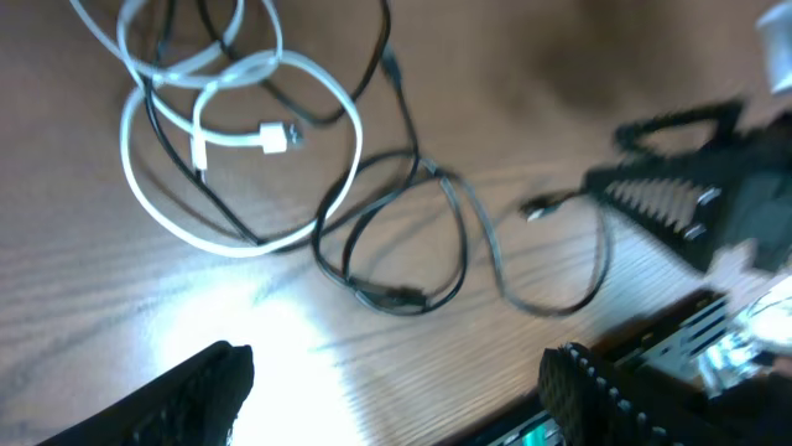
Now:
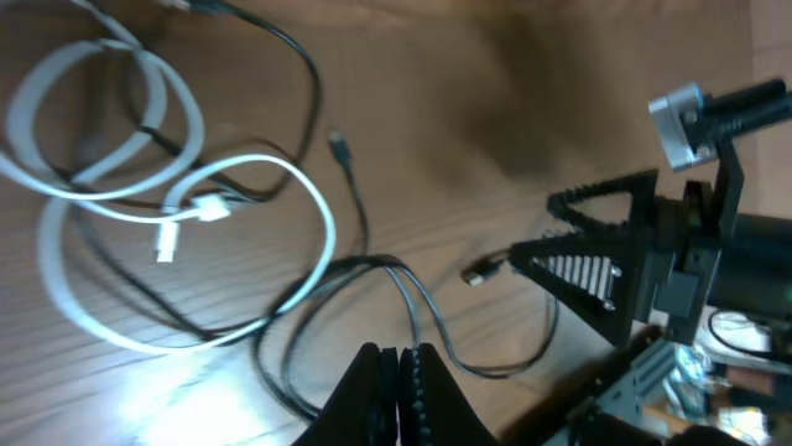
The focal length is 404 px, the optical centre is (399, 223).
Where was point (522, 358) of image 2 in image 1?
[571, 303]
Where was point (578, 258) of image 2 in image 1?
[661, 183]
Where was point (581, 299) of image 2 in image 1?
[660, 226]
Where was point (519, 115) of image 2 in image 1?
[588, 55]
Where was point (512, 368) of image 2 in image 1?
[561, 313]
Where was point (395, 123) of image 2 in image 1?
[465, 53]
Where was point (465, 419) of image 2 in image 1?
on the gripper
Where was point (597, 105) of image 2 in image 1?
[669, 51]
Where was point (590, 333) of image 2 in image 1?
[640, 289]
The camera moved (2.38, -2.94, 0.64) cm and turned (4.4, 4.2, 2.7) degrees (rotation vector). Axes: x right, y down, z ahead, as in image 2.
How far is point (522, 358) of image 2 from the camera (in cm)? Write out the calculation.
Same point in image 1: (571, 303)
Lens distortion: small
Without the rotation = (571, 303) rotated by (-4.4, -4.2, -2.7) degrees = (544, 326)
Parallax in y = 326 - 358 = -32 px
Pixels from centre = 326 - 223 = 103 px
Depth = (focal length * move down - pixels from centre * move ahead) / parallax = (404 * (-2.94) - 103 * 0.64) / (-32) = (-1187.76 - 65.92) / (-32) = -1253.68 / (-32) = 39.2 cm
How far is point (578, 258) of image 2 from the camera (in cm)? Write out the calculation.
Same point in image 1: (661, 183)
Lens distortion: small
Without the rotation = (661, 183) rotated by (-4.4, -4.2, -2.7) degrees = (618, 204)
Parallax in y = 204 - 258 = -54 px
Pixels from centre = 204 - 223 = -19 px
Depth = (focal length * move down - pixels from centre * move ahead) / parallax = (404 * (-2.94) - (-19) * 0.64) / (-54) = (-1187.76 - (-12.16)) / (-54) = -1175.6 / (-54) = 21.8 cm
